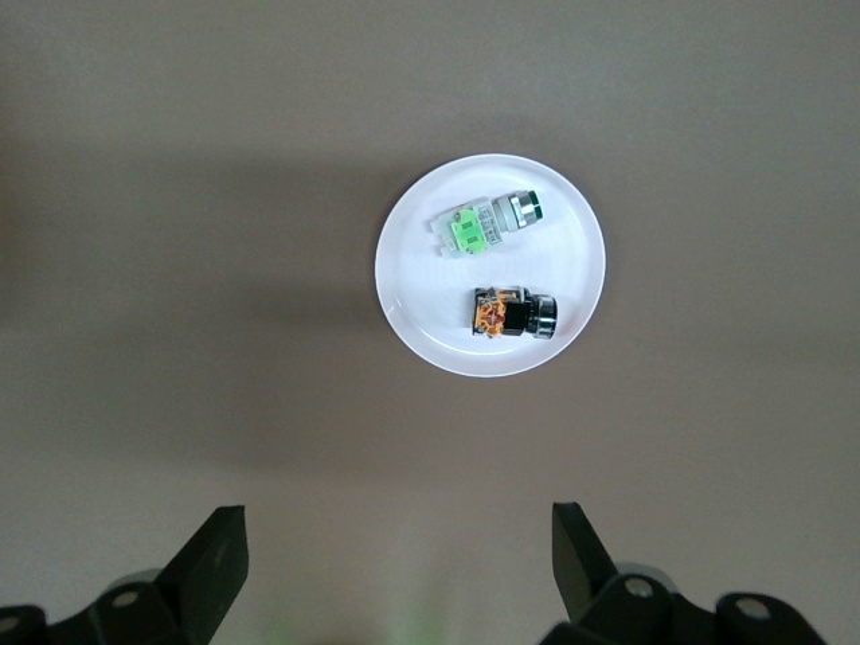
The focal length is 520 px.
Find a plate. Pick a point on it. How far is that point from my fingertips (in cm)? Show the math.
Where the fingertips would meet: pixel (398, 513), depth ≈ 16.4 cm
Plate: pixel (419, 269), depth ≈ 43.1 cm
Ahead = object depth - fingertip depth = 43.1 - 16.4 = 26.7 cm
Right of the fingertips ≈ 0.0 cm
Down from the fingertips ≈ -10.5 cm
Straight-line distance = √(ahead² + right² + down²) = √(26.7² + 0.0² + (-10.5)²) = 28.7 cm
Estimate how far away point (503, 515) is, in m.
0.52
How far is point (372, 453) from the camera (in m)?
0.50
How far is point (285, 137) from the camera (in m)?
0.40
